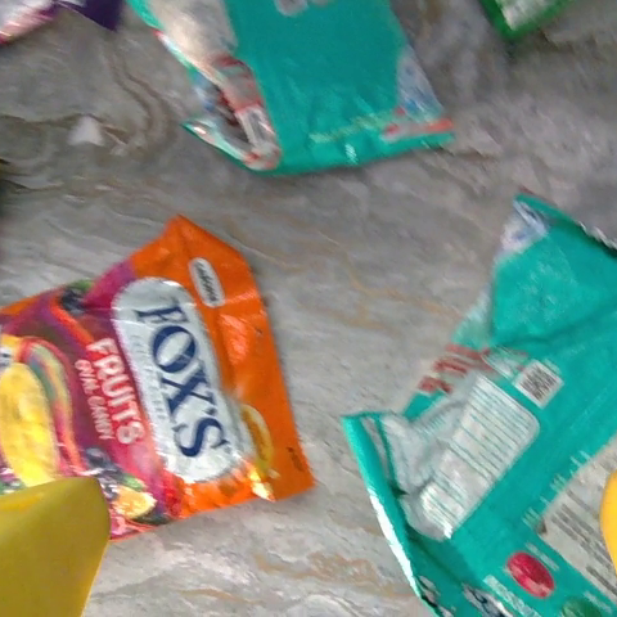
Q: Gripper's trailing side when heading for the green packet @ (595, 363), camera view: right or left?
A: left
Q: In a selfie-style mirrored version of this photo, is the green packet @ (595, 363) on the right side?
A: no
